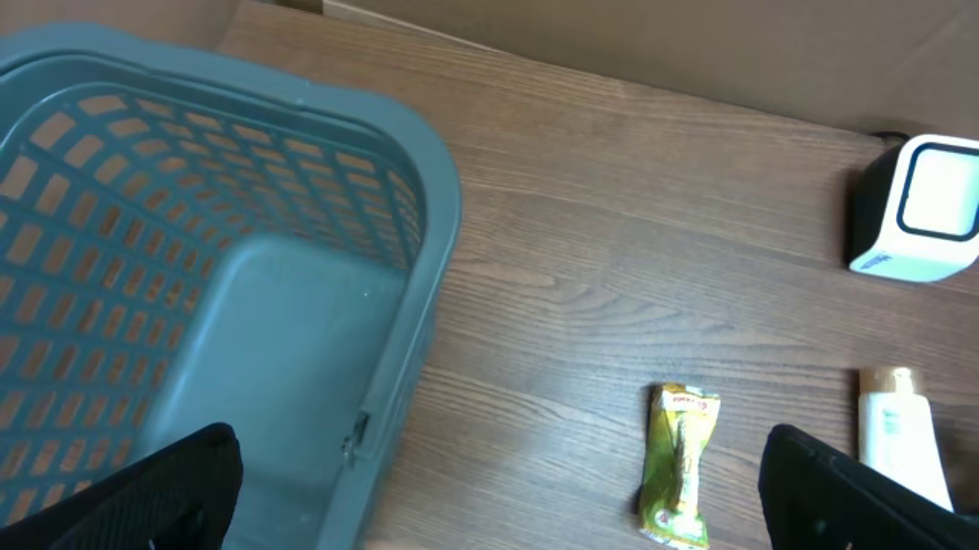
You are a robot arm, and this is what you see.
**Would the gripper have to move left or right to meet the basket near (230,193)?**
Left!

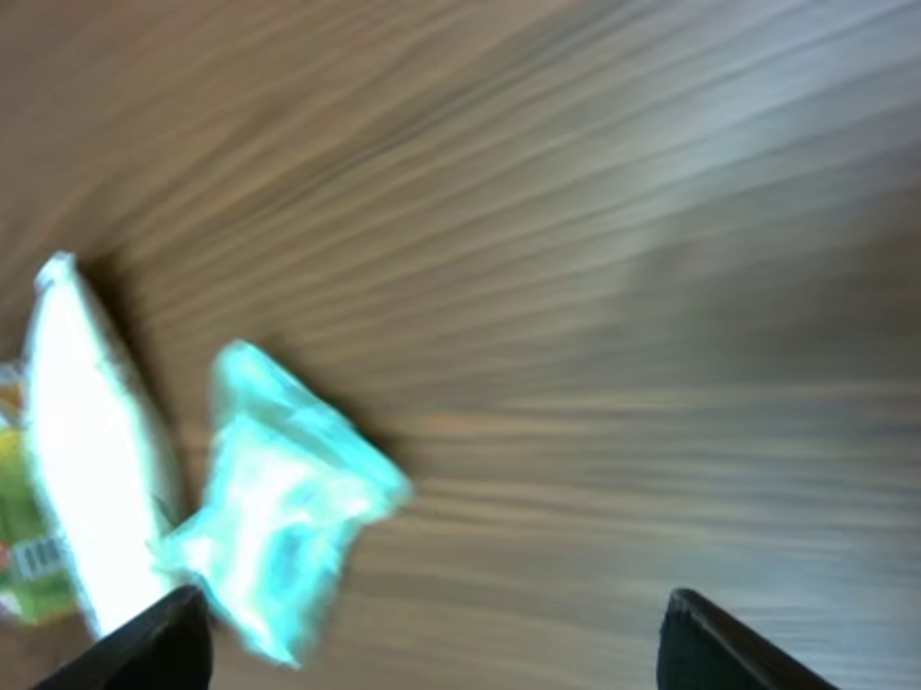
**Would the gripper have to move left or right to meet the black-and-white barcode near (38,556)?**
Left!

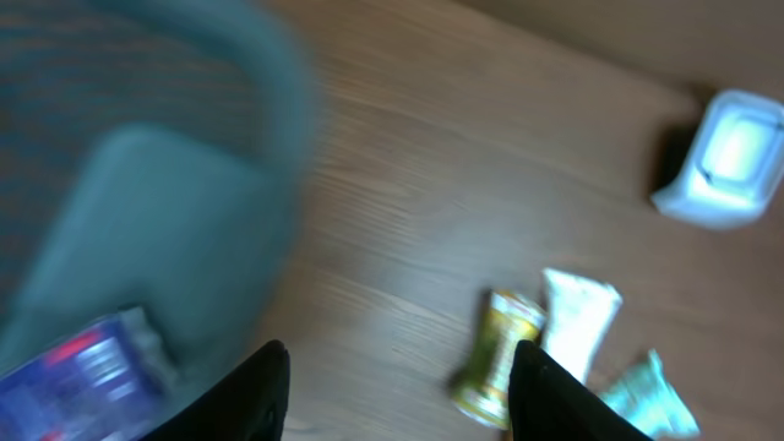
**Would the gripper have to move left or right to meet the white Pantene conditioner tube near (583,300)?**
Right!

